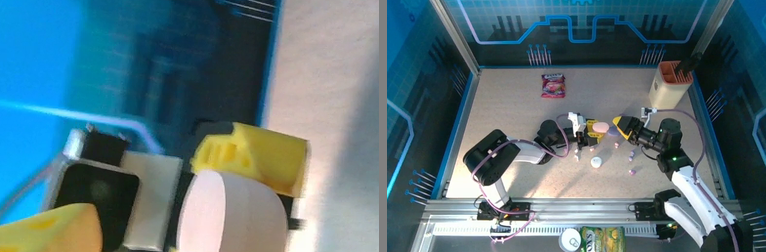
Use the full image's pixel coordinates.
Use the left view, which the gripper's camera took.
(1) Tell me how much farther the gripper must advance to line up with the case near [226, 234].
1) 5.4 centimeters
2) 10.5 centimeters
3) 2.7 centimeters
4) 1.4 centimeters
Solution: 4)
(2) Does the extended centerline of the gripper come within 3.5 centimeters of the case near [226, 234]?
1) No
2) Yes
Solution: 2)
